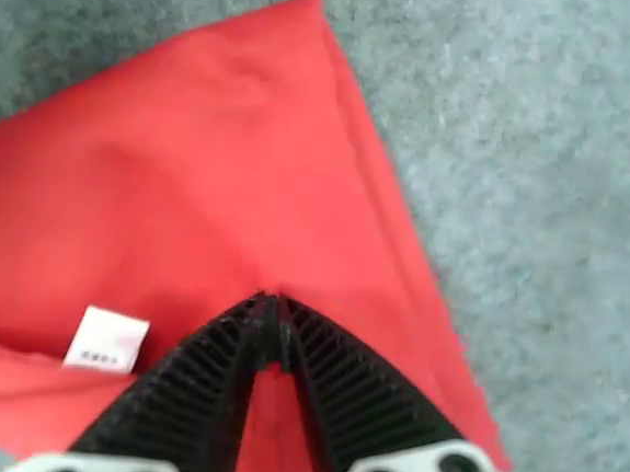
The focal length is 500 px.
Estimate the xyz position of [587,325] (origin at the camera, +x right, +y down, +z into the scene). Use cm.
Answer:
(9.4, 3.1, 17.4)

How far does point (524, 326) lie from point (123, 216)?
0.134 metres

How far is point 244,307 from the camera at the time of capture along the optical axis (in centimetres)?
12.6

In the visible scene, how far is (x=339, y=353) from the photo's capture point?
108 millimetres

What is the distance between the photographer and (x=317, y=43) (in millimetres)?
135

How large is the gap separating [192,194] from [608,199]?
0.129 meters

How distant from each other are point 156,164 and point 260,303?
0.048 m

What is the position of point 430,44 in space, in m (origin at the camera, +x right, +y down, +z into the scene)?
(0.032, -0.054, 0.142)

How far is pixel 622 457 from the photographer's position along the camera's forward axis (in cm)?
19.4

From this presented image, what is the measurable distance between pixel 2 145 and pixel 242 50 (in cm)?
7.0

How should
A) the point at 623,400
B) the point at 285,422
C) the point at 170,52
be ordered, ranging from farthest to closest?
the point at 623,400, the point at 285,422, the point at 170,52

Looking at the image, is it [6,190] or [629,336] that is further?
[629,336]

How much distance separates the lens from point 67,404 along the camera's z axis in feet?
0.483

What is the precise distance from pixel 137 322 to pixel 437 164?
0.332ft

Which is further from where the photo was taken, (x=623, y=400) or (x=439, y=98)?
(x=623, y=400)

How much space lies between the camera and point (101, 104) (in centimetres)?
13.2

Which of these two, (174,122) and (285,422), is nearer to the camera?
(174,122)

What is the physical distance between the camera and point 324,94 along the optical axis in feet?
0.445

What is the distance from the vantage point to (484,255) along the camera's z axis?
0.532ft

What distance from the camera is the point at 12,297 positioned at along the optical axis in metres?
0.142

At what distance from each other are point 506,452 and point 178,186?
0.504 ft

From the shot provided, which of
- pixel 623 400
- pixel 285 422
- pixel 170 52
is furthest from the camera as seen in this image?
pixel 623 400

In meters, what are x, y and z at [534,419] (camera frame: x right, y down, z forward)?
(0.080, 0.068, 0.184)
